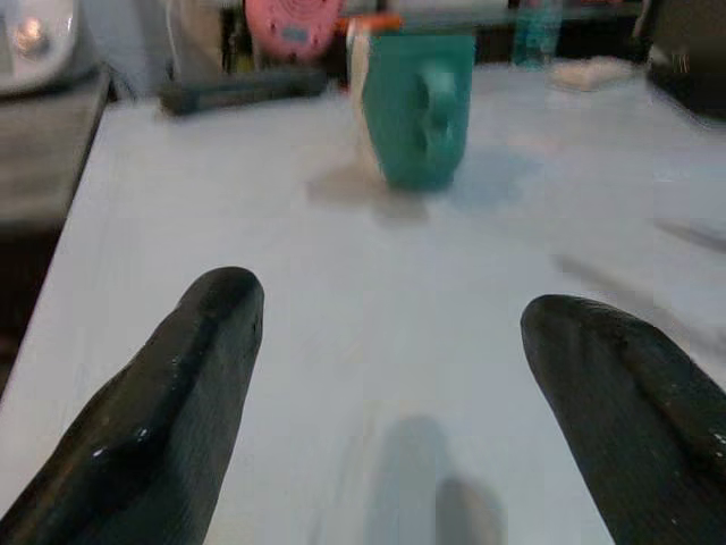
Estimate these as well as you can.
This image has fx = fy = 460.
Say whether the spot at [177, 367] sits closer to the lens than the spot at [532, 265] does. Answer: Yes.
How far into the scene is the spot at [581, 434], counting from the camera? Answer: Around 8.2 cm.
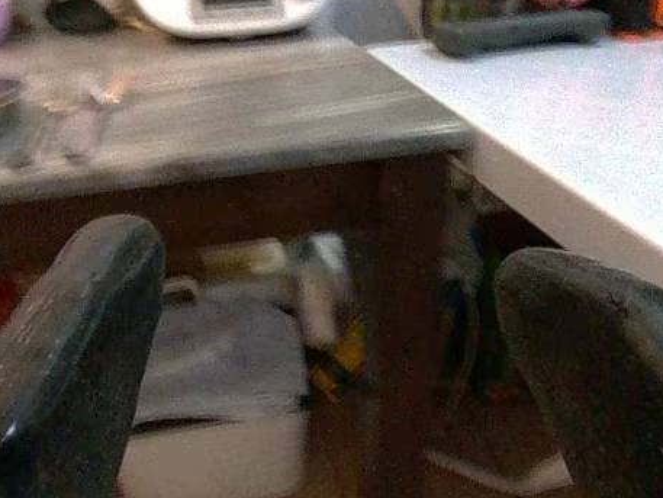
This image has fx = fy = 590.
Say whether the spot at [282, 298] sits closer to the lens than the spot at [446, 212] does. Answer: No.
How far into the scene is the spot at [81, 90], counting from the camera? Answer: Around 57.4 cm.
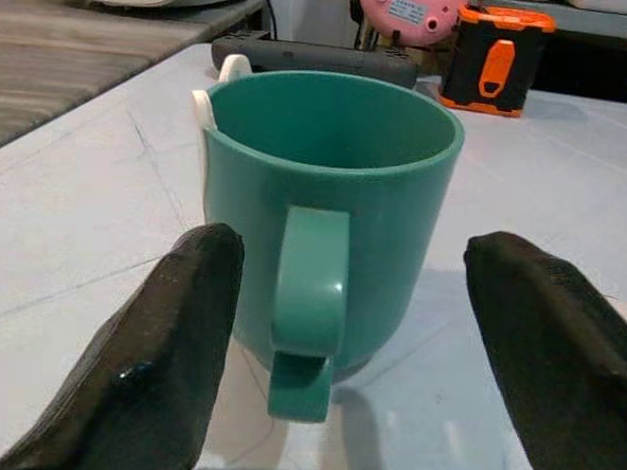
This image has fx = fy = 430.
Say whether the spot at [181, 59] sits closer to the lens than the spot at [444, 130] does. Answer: No.
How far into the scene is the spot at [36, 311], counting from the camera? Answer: Around 17.2 cm.
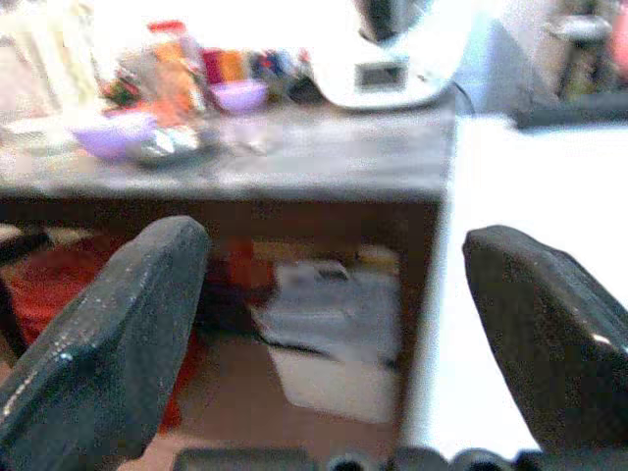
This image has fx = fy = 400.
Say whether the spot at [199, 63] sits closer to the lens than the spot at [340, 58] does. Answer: No.
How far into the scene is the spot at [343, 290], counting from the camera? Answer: Around 102.6 cm.
